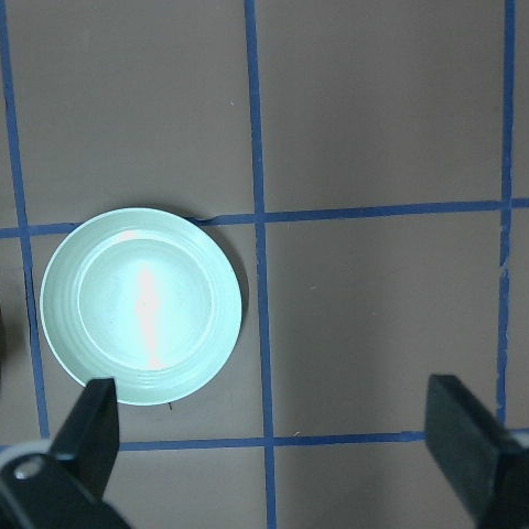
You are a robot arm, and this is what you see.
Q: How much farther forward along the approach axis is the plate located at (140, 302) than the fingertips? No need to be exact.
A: 35 cm more.
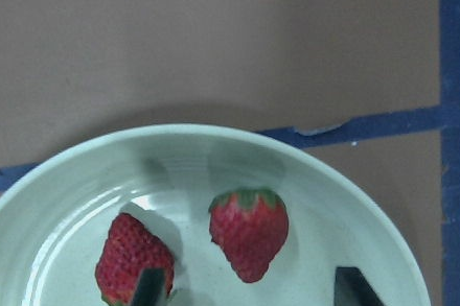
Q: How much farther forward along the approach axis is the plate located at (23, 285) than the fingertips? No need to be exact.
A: 4 cm more.
